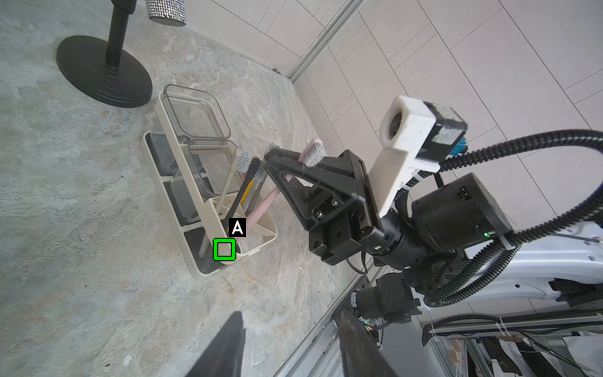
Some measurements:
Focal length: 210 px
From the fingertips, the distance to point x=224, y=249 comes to 17 cm.
